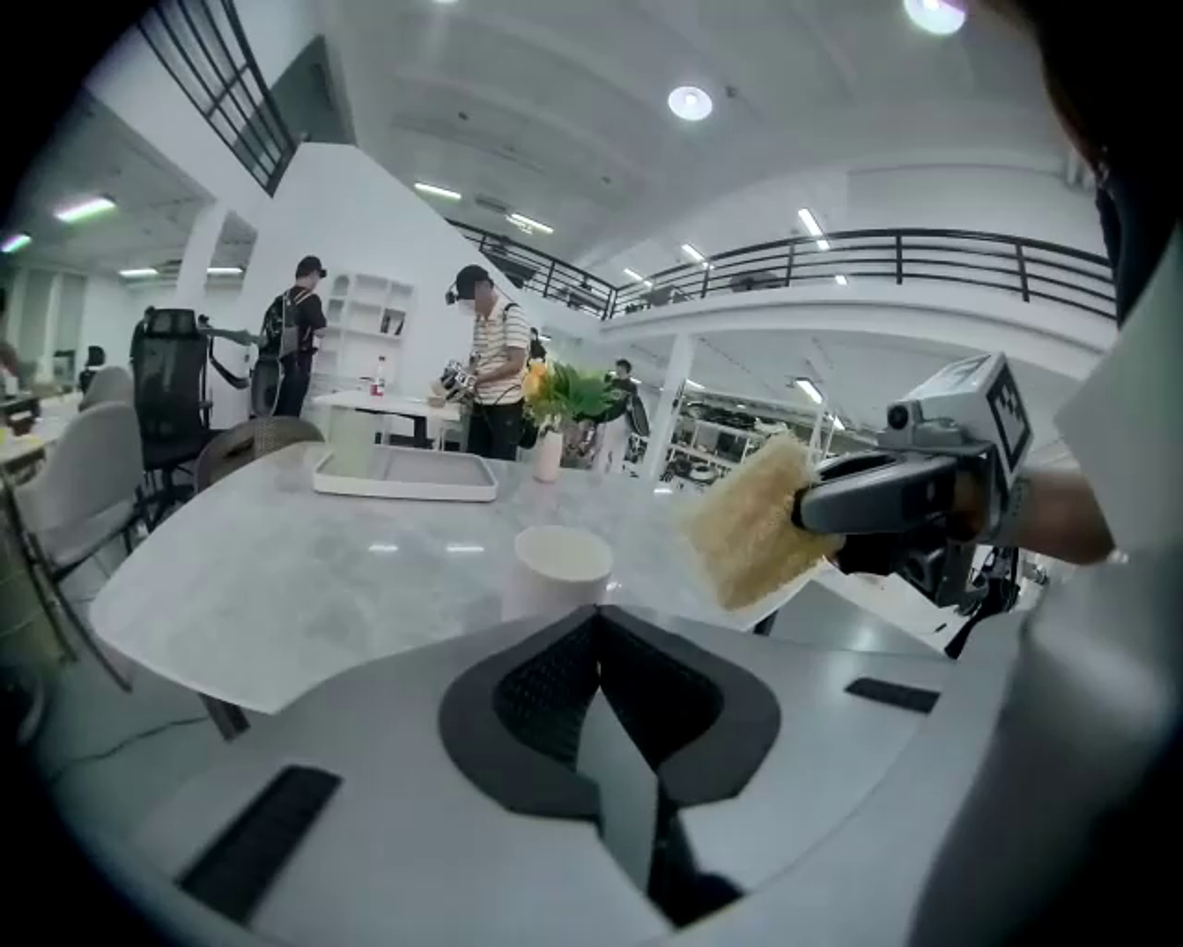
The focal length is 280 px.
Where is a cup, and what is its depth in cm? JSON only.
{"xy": [548, 583], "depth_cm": 18.7}
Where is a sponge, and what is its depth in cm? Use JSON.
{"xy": [742, 531], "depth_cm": 14.6}
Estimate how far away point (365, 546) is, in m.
0.268
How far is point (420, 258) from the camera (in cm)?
241.3
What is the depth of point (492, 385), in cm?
148.0
